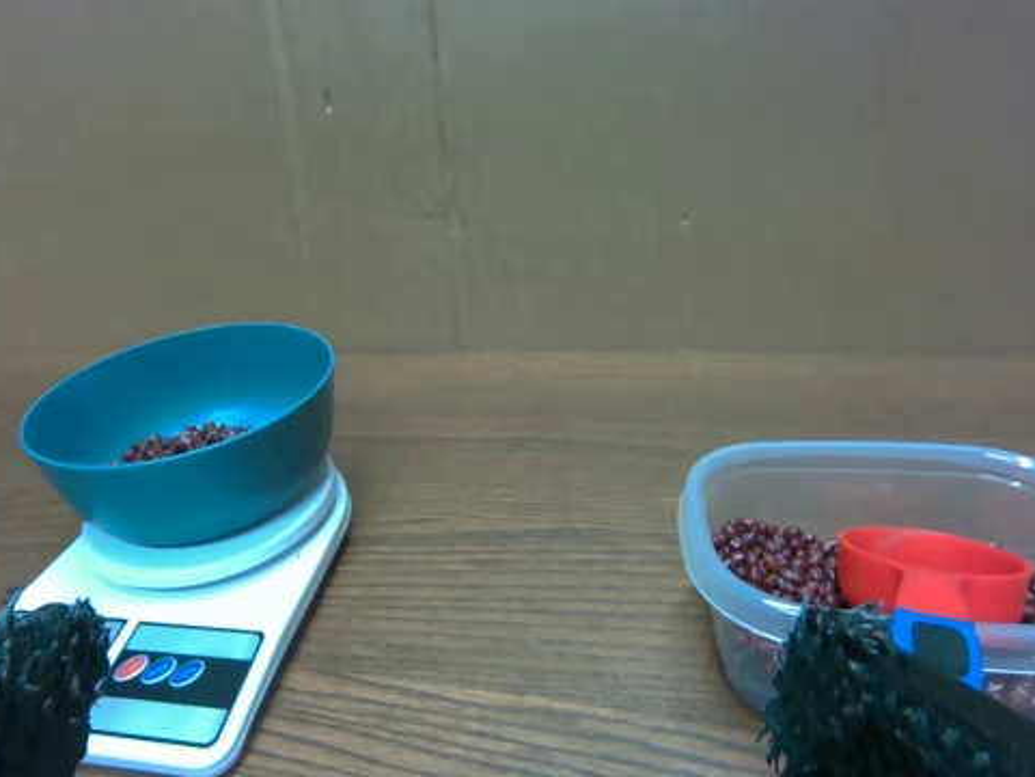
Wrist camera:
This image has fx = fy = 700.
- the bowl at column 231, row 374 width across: 13.8 centimeters
